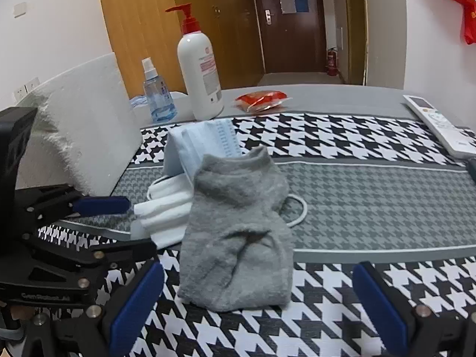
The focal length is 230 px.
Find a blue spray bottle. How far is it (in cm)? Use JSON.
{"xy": [156, 92], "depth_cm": 35.4}
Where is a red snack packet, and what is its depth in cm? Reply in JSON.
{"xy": [262, 100], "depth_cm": 32.2}
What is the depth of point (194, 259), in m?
0.14
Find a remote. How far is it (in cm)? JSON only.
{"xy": [443, 125], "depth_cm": 22.9}
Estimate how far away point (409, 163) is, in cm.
20.9
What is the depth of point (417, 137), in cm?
24.6
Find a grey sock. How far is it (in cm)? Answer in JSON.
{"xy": [236, 229], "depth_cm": 13.1}
